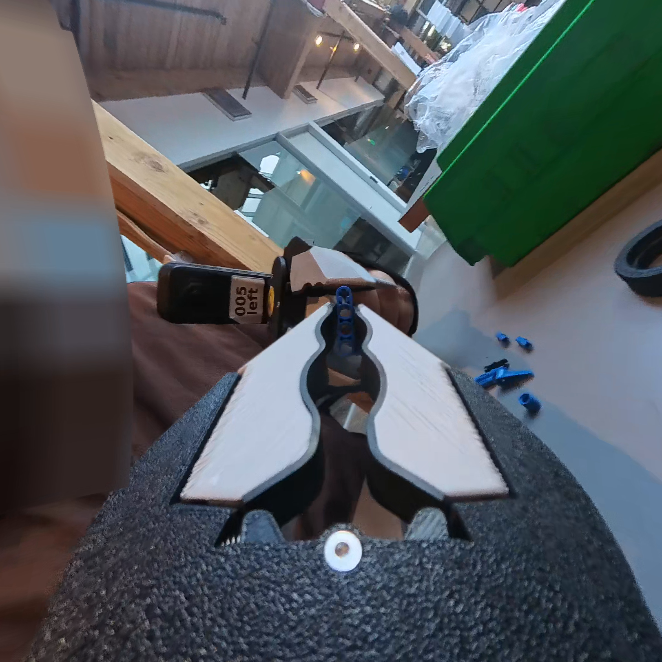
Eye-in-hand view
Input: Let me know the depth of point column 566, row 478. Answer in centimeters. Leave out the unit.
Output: 6.4
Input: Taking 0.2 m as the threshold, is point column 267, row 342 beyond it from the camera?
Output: yes
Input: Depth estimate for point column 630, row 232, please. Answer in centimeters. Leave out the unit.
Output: 19.0
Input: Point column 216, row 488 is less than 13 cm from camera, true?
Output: yes
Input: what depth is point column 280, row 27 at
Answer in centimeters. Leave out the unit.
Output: 450.1
